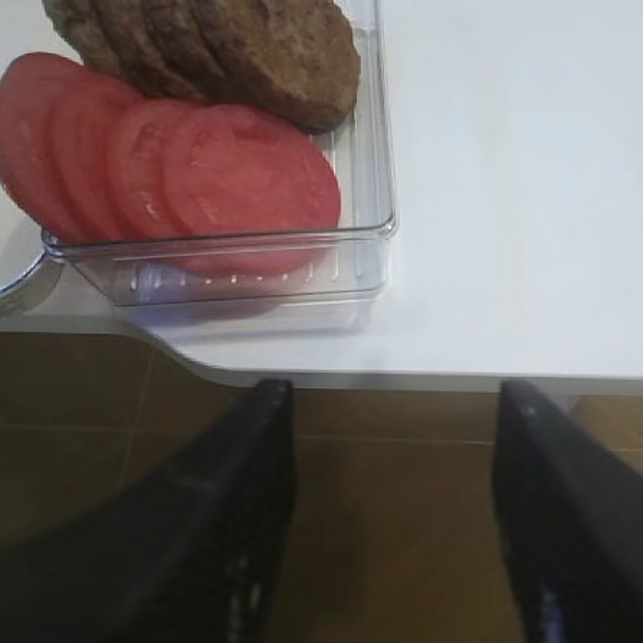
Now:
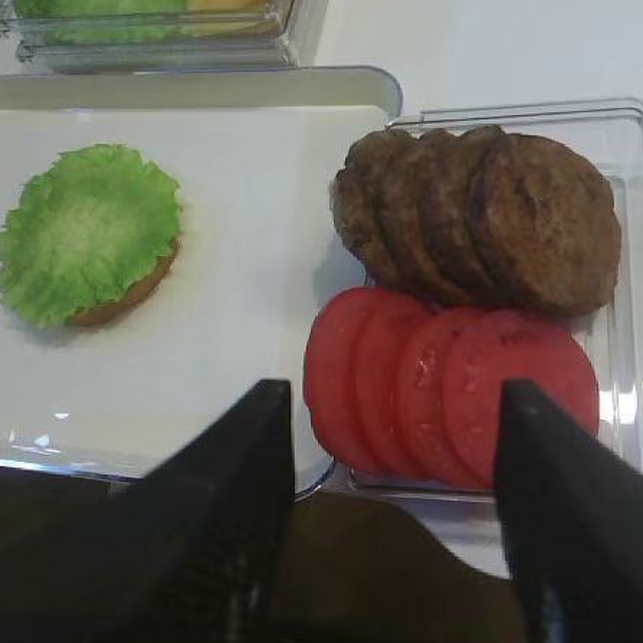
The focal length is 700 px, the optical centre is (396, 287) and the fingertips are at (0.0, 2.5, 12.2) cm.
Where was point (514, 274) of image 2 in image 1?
[242, 56]
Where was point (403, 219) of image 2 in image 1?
[122, 0]
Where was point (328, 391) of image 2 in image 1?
[16, 135]
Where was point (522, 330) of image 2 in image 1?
[258, 126]
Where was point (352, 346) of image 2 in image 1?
[50, 102]
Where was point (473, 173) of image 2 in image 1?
out of view
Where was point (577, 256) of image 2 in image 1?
[314, 65]
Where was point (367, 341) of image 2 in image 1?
[70, 102]
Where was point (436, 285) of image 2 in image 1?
[160, 72]
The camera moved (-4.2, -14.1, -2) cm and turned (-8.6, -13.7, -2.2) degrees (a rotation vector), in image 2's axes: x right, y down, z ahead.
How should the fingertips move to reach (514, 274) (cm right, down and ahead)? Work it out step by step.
Same point in image 1: (242, 56)
Lens distortion: small
With the camera's turn undone = (242, 56) rotated by (8.6, 13.7, 2.2) degrees = (419, -64)
Disparity in y = -64 - 274 = -338 px
Pixels from centre = -64 - 287 = -351 px
Depth = (focal length * move down - pixels from centre * move ahead) / disparity = (700 * (-14.1) - (-351) * (-2)) / (-338) = (-9870 - 702) / (-338) = -10572 / (-338) = 31.3 cm
Right of the camera = (x - centre x) * depth / focal length = (514 - 396) * 31.3 / 700 = 5.3 cm
Down from the camera = (y - centre y) * depth / focal length = (274 - 287) * 31.3 / 700 = -0.6 cm
Offset = (right, down, depth) - fingertips = (5.3, -0.6, 31.3) - (0.0, 2.5, 12.2) = (5.3, -3.1, 19.1) cm
Is that point where the fingertips would close? no
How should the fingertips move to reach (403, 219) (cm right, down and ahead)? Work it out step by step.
Same point in image 1: (122, 0)
Lens distortion: small
With the camera's turn undone = (122, 0) rotated by (8.6, 13.7, 2.2) degrees = (302, -117)
Disparity in y = -117 - 219 = -336 px
Pixels from centre = -117 - 287 = -404 px
Depth = (focal length * move down - pixels from centre * move ahead) / disparity = (700 * (-14.1) - (-404) * (-2)) / (-336) = (-9870 - 808) / (-336) = -10678 / (-336) = 31.8 cm
Right of the camera = (x - centre x) * depth / focal length = (403 - 396) * 31.8 / 700 = 0.3 cm
Down from the camera = (y - centre y) * depth / focal length = (219 - 287) * 31.8 / 700 = -3.1 cm
Offset = (right, down, depth) - fingertips = (0.3, -3.1, 31.8) - (0.0, 2.5, 12.2) = (0.3, -5.6, 19.6) cm
Is that point where the fingertips would close? no
